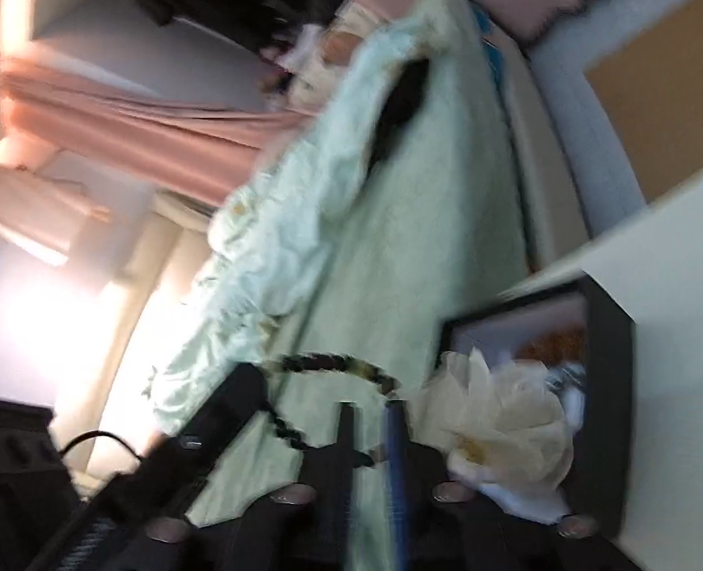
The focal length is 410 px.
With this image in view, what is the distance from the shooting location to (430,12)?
3.220ft

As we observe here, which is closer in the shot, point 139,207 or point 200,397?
point 200,397

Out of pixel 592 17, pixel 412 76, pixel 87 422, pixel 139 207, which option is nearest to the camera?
pixel 412 76

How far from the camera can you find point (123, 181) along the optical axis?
2286 mm

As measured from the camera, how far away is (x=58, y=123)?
1.83m

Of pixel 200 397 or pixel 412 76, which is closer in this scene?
pixel 412 76

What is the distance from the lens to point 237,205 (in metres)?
1.48

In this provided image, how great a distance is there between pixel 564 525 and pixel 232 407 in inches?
4.67

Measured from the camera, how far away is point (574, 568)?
2.03 inches

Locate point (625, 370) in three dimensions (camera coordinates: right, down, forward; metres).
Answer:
(0.133, 0.039, 0.161)

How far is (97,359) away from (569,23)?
104.31 inches

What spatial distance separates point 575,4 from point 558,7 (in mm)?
70

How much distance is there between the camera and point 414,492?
8.2cm

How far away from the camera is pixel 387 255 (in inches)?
19.83

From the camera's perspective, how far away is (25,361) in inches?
64.01

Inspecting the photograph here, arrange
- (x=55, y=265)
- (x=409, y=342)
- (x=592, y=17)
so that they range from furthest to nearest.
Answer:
(x=55, y=265)
(x=592, y=17)
(x=409, y=342)

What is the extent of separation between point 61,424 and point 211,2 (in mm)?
2294

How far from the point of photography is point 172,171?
84.09 inches

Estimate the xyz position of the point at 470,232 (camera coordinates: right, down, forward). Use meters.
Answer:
(0.124, -0.056, 0.410)

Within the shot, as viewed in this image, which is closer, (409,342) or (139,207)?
(409,342)

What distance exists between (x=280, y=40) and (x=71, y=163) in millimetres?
1564

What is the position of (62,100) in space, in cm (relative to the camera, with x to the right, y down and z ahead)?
(-164.4, -108.0, 168.7)

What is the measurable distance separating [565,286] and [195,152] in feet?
7.23
